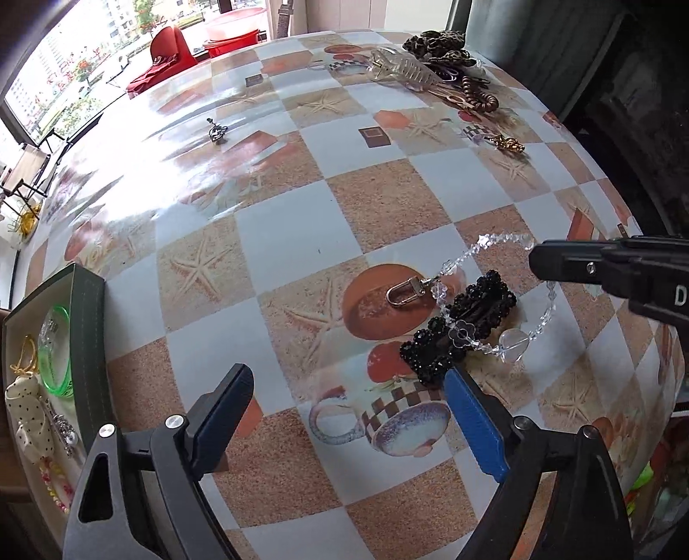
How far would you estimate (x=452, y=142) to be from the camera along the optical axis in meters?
0.190

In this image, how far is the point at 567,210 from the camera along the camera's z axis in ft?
0.579

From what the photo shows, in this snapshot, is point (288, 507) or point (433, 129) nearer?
point (288, 507)

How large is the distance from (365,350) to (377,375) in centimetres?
1.5

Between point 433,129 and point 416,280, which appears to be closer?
point 416,280

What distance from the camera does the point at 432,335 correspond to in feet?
0.440

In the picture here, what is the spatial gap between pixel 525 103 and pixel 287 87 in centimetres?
32.0

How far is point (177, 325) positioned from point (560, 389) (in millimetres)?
254

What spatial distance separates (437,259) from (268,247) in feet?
0.338

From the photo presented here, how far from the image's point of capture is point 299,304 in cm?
14.4

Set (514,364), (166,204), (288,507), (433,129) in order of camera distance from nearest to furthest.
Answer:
(288,507) < (514,364) < (166,204) < (433,129)

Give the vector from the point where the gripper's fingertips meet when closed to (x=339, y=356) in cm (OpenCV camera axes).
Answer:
(-0.4, -0.2, 0.6)

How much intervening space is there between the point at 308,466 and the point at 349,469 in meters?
0.022

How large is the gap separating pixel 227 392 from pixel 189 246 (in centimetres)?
11.4

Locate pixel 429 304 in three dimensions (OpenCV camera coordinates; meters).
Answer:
(0.046, 0.006, 0.146)

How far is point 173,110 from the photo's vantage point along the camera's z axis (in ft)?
0.680

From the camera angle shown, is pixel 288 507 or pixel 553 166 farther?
pixel 553 166

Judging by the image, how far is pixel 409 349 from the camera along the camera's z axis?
135 millimetres

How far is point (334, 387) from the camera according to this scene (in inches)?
5.18

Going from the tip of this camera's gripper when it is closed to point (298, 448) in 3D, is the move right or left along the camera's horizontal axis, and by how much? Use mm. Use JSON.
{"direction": "left", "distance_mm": 26}

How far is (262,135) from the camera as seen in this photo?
0.187m

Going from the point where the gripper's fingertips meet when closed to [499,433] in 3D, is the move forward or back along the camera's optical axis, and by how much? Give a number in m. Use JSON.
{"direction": "back", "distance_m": 0.066}

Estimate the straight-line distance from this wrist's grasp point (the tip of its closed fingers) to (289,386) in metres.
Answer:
0.033

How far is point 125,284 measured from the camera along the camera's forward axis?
0.145m

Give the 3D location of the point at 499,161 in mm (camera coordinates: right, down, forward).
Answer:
(136, -119, 188)

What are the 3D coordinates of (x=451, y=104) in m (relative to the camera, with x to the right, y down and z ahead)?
(0.110, -0.200, 0.211)

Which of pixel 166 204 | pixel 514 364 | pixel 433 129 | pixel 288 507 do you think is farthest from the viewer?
pixel 433 129
